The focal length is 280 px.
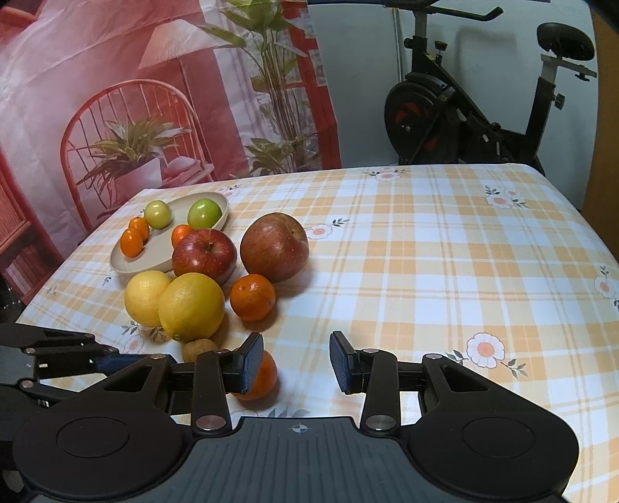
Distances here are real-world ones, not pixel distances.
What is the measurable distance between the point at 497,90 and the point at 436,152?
0.462m

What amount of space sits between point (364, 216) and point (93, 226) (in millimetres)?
743

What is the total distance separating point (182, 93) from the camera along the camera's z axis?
65.6 centimetres

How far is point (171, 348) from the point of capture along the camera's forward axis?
0.244m

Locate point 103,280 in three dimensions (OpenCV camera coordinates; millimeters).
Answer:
(-297, 16, 373)

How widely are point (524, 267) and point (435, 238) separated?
10.0 cm

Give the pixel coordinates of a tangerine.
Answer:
[263, 377]

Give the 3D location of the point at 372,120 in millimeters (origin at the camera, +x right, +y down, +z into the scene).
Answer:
(412, -808, 1374)

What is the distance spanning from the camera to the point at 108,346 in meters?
0.168

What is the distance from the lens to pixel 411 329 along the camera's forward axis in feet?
0.665

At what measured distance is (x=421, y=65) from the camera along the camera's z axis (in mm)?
922

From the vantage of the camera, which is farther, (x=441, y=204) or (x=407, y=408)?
(x=441, y=204)

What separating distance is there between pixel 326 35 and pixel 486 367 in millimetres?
1474

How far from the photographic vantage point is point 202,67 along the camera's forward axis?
0.645 metres

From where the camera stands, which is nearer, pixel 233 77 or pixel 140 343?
pixel 140 343

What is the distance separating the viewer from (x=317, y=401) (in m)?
0.178

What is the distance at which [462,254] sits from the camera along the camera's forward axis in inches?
9.69

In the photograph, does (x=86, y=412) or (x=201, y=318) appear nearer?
(x=86, y=412)
